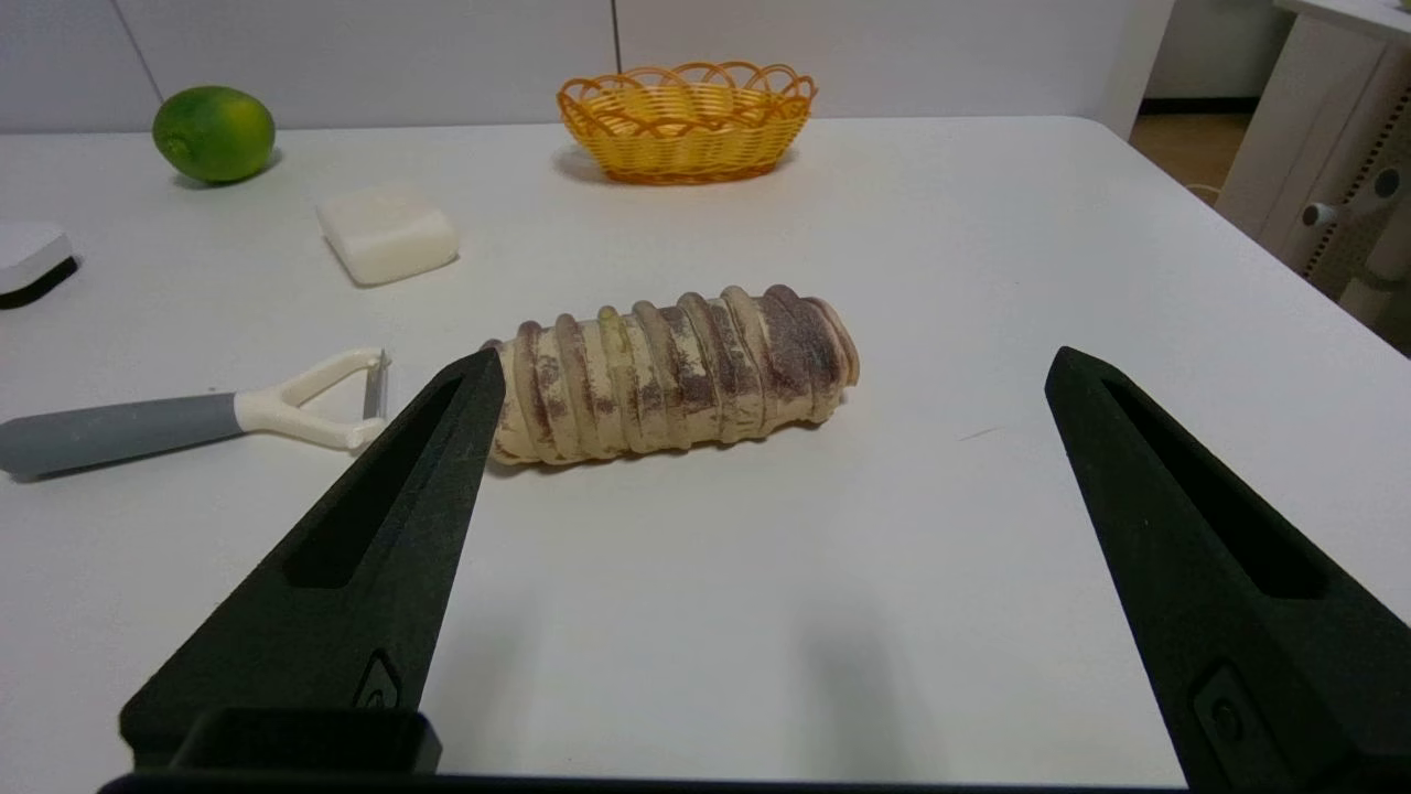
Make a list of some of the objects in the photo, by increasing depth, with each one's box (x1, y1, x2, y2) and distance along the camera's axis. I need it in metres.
1. brown ribbed cylindrical object: [485, 286, 859, 464], 0.268 m
2. white and black object: [0, 222, 77, 310], 0.389 m
3. white block: [316, 183, 459, 286], 0.391 m
4. yellow woven basket: [558, 62, 817, 184], 0.474 m
5. green lime: [152, 86, 276, 183], 0.500 m

